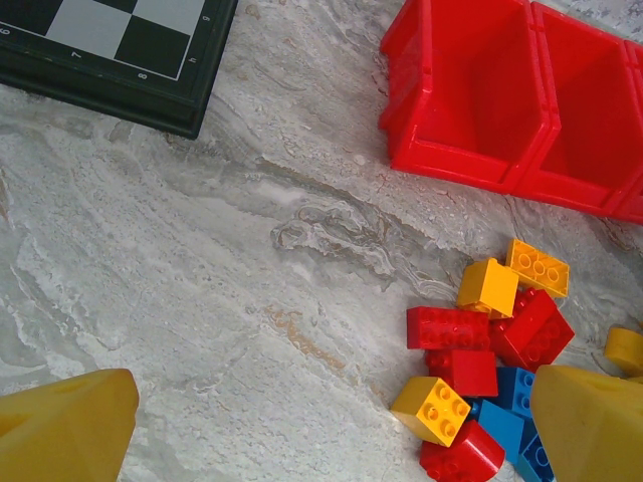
Query: A stop to keep the blue lego at (500, 424) from being dragged toward the gripper should go on which side of the blue lego at (500, 424), right or left, in the camera's view?
Result: left
Query: To slide the red lego at (434, 328) toward the centre of the photo, which side of it should I push, right or left?
Result: right
